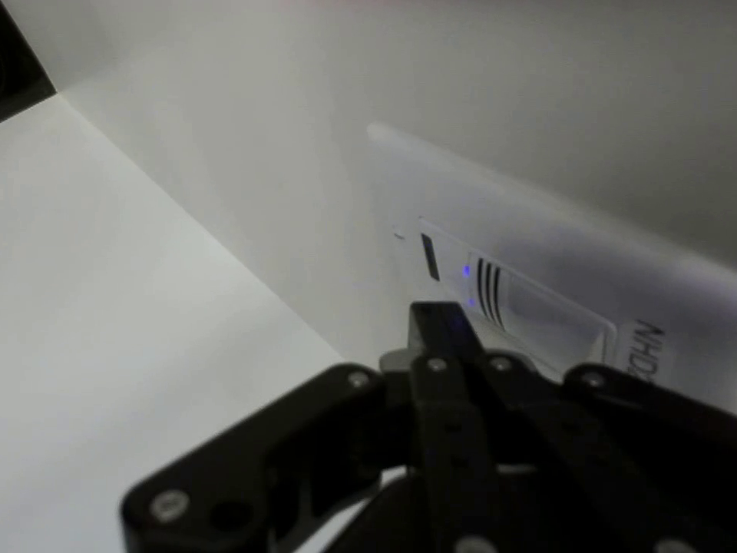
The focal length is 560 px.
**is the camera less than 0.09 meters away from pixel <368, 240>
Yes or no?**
No.

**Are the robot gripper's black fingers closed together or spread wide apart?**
Closed together

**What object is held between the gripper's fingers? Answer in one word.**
Nothing

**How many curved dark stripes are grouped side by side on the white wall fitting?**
There are three curved dark stripes.

